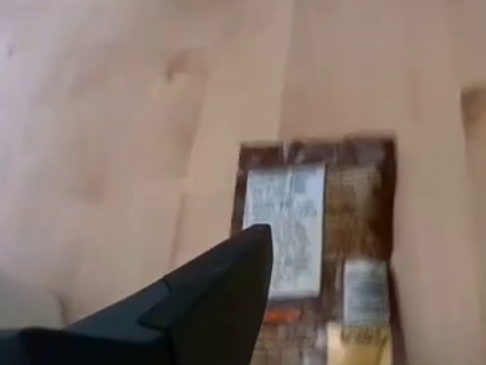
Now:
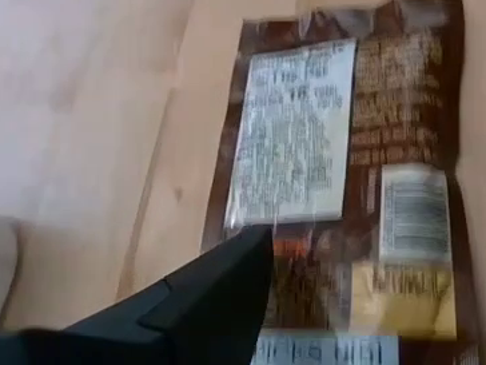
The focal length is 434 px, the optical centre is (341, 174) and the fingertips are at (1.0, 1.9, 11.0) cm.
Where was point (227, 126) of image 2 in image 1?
[234, 227]
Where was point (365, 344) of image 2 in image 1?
out of view
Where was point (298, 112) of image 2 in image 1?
[286, 218]
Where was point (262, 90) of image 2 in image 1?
[258, 200]
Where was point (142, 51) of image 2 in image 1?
[157, 159]
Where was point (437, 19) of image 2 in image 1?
[378, 155]
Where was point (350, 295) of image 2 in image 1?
[325, 345]
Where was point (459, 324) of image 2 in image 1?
[393, 363]
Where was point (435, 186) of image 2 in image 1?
[379, 273]
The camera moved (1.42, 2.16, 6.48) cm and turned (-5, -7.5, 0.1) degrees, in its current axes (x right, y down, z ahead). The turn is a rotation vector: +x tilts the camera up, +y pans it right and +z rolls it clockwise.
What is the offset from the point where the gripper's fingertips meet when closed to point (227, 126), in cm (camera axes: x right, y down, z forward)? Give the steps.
Match in image 1: (234, 227)
Lens distortion: small
With the camera's turn undone = (234, 227) rotated by (5, 7.5, -0.1) degrees = (293, 188)
Disparity in x = 293 - 227 = 66 px
Pixels from centre = 293 - 341 = -48 px
Depth = (focal length · move right - pixels from centre · move ahead) / disparity = (434 · 1.42 - (-48) · 6.48) / 66 = (616.28 - (-311.04)) / 66 = 927.32 / 66 = 14.1 cm
Right of the camera = (x - centre x) · depth / focal length = (227 - 341) · 14.1 / 434 = -3.7 cm
Down from the camera = (y - centre y) · depth / focal length = (126 - 174) · 14.1 / 434 = -1.6 cm
From the fingertips = (right, down, depth) - fingertips = (-3.7, -1.6, 14.1) - (1.0, 1.9, 11.0) = (-4.7, -3.5, 3.1) cm
If I closed now, would that point be between the fingertips? no
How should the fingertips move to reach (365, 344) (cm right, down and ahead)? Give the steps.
Match in image 1: out of view, so can't triangulate
Depth ≈ 9.5 cm
Right of the camera = (x - centre x) · depth / focal length = (365 - 341) · 9.5 / 434 = 0.5 cm
Down from the camera = (y - centre y) · depth / focal length = (344 - 174) · 9.5 / 434 = 3.7 cm
From the fingertips = (right, down, depth) - fingertips = (0.5, 3.7, 9.5) - (1.0, 1.9, 11.0) = (-0.5, 1.8, -1.5) cm
If I closed now, would that point be between the fingertips? maybe
